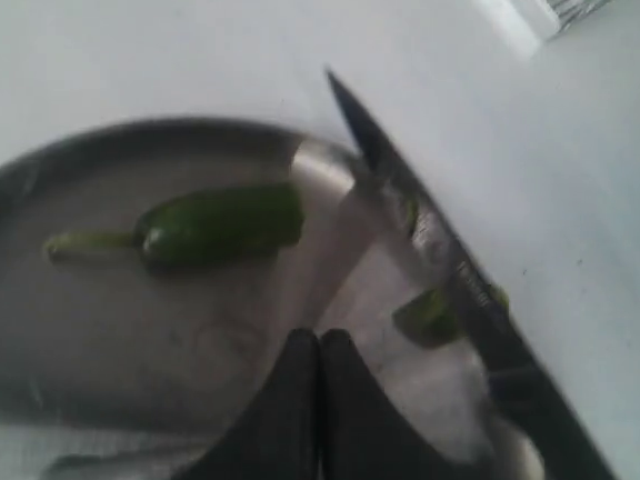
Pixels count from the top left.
Q1. Give me the range from the camera to the wide round shiny steel plate seen at (180, 326). Answer in cm. No need to be exact.
A1. The depth is 21 cm.

Q2. Find out if point (42, 15) is farther than 40 cm from the camera
Reply YES or NO.
A2. NO

Q3. From the camera, how far is point (210, 317), in cm? No need to be exact.
A3. Looks like 21 cm.

Q4. Of point (486, 178) and point (225, 453), which one is farther from the camera?
A4. Point (486, 178), by depth.

